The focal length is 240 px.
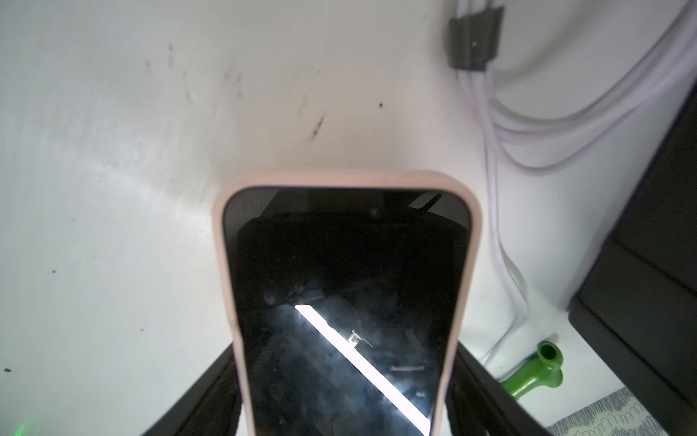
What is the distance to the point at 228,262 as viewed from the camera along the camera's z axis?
0.229ft

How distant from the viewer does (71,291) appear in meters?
0.106

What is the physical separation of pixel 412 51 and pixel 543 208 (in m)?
0.121

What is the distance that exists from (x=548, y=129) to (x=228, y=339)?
200 mm

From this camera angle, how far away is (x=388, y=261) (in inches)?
2.76

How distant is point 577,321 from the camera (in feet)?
0.718

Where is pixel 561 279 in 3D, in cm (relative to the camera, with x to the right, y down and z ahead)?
(17.3, 5.0, 19.5)

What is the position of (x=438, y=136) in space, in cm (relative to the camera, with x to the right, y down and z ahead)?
(4.0, -3.0, 10.3)

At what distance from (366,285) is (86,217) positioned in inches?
4.17

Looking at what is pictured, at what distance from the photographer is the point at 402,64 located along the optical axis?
85mm

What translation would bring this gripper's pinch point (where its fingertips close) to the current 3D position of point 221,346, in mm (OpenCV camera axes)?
(-75, 25, 53)

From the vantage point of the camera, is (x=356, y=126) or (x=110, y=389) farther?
(x=110, y=389)

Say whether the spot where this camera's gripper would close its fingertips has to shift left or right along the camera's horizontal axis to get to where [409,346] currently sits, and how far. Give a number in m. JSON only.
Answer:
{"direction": "right", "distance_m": 0.021}

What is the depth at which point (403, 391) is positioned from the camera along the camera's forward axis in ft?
0.271

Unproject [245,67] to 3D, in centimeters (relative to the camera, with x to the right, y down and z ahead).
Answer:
(-3.1, -4.3, 7.6)

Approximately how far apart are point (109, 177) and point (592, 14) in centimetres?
18.4

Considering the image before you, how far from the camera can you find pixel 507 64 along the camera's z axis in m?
0.094

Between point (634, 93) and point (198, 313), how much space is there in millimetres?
236

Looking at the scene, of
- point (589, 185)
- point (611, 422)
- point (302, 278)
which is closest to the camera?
point (302, 278)

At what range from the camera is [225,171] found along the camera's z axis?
0.304 ft

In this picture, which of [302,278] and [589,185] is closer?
[302,278]

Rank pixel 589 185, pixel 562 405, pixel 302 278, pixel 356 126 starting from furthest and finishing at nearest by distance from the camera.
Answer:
1. pixel 562 405
2. pixel 589 185
3. pixel 356 126
4. pixel 302 278

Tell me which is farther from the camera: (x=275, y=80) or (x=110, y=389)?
(x=110, y=389)

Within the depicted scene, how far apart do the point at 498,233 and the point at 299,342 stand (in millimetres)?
130

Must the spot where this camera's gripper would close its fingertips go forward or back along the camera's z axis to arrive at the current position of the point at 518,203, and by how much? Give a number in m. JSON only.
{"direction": "forward", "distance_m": 0.041}

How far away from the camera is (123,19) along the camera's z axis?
2.56 inches

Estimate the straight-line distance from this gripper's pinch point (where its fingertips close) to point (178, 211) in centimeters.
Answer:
8.4
